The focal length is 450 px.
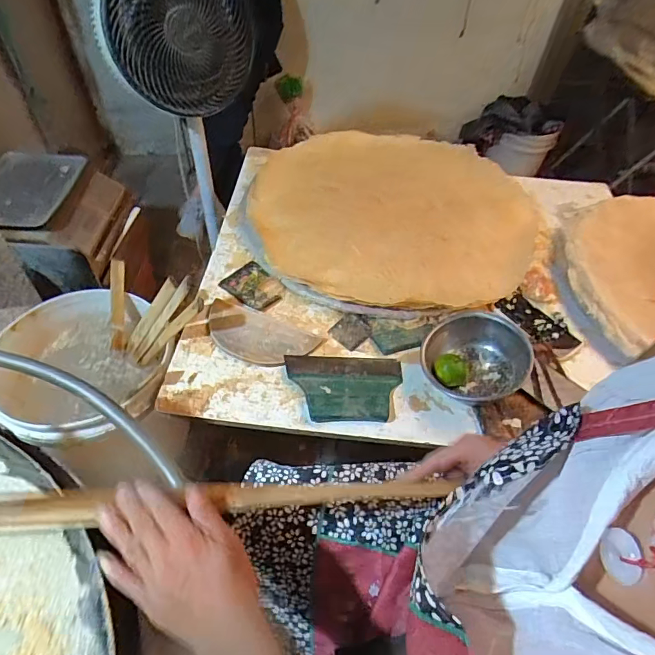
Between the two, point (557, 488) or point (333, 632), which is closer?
point (557, 488)

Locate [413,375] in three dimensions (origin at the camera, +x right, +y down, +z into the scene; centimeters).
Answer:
(14.6, 8.1, 76.4)

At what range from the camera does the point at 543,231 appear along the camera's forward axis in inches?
39.93

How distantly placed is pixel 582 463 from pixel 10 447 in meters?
0.507

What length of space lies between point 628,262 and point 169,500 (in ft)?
3.161

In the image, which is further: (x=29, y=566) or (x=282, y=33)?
(x=282, y=33)

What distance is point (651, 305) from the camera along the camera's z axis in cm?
85.2

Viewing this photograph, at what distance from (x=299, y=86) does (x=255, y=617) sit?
6.668ft

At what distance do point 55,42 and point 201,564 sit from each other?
7.708 feet

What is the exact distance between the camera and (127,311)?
858mm

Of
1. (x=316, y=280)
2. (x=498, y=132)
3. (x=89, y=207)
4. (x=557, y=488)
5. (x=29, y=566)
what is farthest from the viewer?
(x=498, y=132)

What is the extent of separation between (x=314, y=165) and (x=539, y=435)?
2.973ft

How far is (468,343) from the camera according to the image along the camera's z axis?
78.4cm

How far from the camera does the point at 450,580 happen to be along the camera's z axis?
0.269 meters

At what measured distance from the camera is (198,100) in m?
0.919

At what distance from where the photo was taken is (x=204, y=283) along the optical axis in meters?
0.865

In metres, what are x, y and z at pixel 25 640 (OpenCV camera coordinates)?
(-0.239, 0.248, 0.357)

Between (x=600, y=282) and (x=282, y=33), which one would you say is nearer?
(x=600, y=282)

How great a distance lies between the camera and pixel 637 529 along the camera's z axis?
0.221m

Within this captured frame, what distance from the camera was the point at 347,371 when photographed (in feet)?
2.463

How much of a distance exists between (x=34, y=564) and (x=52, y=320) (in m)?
0.559

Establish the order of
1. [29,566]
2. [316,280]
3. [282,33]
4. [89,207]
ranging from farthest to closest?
[282,33] → [89,207] → [316,280] → [29,566]

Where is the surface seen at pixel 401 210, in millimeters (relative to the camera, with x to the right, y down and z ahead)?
(170, -269, 1037)
